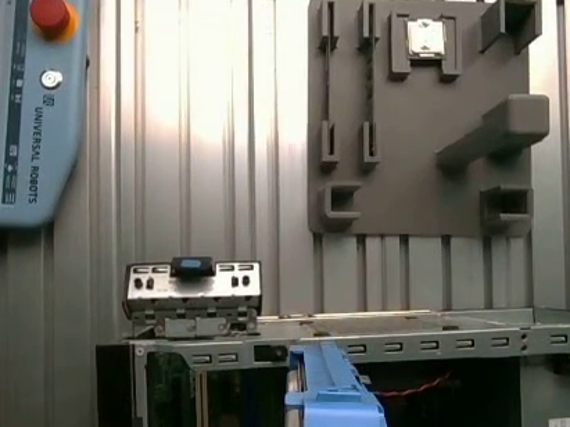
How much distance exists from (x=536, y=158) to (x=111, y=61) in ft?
1.318

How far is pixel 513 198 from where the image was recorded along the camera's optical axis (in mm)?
485

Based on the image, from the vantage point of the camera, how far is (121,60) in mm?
505

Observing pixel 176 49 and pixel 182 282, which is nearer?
pixel 182 282

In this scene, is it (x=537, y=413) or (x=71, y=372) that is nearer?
(x=537, y=413)

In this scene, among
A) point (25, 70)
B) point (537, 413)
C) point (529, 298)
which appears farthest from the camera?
point (529, 298)

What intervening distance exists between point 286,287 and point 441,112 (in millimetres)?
214

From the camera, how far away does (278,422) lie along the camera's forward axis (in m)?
0.456

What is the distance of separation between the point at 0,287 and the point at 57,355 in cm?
7.8

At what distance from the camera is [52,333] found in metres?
0.471

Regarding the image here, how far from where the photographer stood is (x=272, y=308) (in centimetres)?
48.7

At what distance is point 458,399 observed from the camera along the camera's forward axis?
0.434 meters

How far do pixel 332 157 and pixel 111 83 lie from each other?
0.208 meters

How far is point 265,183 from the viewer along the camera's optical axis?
0.500 meters

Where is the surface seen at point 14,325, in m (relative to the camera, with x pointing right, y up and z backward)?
(-0.236, -0.097, -0.469)

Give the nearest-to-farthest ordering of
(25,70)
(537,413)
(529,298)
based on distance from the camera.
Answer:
(537,413) → (25,70) → (529,298)

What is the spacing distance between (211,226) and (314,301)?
11.4 centimetres

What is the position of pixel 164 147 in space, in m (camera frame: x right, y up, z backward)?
(-0.108, 0.058, -0.498)

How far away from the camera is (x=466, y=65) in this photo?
20.51 inches

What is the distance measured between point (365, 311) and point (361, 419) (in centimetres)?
39.0

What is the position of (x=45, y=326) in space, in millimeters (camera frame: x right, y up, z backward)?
(-210, -99, -471)

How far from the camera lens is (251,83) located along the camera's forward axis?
1.676 feet

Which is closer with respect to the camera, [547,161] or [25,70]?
[25,70]
